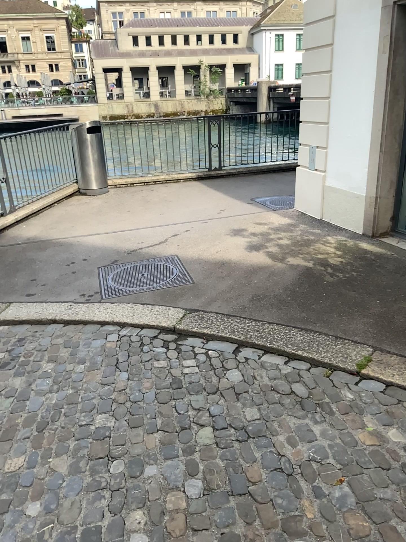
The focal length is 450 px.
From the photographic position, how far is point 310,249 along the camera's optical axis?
4.64 meters

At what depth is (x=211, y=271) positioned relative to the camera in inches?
168

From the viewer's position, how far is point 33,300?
396cm

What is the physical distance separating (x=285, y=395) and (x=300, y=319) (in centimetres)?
87

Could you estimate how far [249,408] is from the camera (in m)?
2.43

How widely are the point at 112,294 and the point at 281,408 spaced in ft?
6.71

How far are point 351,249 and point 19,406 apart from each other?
132 inches

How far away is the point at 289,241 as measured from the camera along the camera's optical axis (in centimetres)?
494

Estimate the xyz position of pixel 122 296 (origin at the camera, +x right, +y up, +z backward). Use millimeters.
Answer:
(-691, -272, -3930)

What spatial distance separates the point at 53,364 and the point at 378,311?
233cm

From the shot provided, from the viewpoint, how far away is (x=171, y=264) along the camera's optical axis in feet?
14.8

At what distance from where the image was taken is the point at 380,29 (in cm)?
417

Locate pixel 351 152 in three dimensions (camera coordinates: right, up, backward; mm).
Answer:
(1608, 1214, -4879)

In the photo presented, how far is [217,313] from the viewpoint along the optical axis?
3.49m

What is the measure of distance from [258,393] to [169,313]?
121cm

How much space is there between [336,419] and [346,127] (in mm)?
3632

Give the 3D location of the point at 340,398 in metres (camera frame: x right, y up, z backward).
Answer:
(0.75, -0.72, -2.45)

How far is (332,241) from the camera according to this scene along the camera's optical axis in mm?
4840
